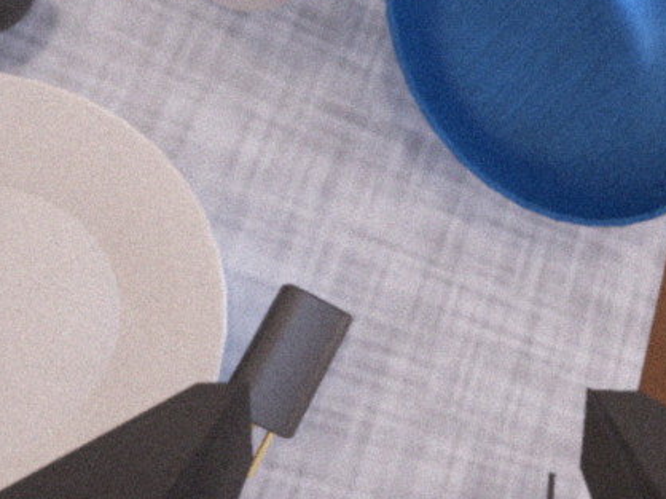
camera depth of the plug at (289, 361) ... 22.2 cm
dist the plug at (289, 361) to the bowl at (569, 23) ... 20.1 cm
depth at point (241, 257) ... 24.8 cm
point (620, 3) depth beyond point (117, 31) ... 4.1 cm
